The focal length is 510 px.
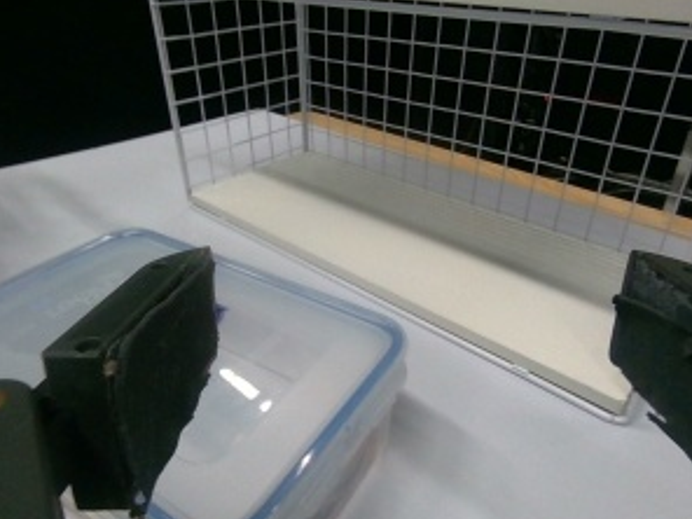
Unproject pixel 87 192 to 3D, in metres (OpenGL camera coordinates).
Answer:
(-0.256, 0.066, -0.509)

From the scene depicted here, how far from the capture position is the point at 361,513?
0.731ft

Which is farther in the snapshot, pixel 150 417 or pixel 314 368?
pixel 314 368

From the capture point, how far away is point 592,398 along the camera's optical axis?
0.265m

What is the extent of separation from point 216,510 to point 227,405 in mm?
41

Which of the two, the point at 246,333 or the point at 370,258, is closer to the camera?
the point at 246,333

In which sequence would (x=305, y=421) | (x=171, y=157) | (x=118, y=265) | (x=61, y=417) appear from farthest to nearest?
(x=171, y=157)
(x=118, y=265)
(x=305, y=421)
(x=61, y=417)

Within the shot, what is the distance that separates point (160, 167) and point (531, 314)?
434 millimetres

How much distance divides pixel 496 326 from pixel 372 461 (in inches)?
4.68

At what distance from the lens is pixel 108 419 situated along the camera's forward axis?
0.208ft

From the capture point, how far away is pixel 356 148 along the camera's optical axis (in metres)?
0.592

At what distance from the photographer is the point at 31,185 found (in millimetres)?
523

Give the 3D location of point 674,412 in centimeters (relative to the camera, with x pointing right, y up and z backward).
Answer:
(5.1, -2.4, -7.7)

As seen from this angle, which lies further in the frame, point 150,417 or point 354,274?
point 354,274

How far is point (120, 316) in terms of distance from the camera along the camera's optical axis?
0.229 feet

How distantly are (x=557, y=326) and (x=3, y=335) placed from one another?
290 mm

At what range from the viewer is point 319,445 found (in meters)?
0.173

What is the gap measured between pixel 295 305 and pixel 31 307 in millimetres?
124

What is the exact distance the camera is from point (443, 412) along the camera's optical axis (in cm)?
27.0

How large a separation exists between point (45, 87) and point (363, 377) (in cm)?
67.3

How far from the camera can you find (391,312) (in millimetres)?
341

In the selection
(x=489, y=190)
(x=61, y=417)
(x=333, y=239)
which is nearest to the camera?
(x=61, y=417)

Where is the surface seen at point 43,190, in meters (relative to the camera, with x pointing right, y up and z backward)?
(-0.303, 0.069, -0.516)
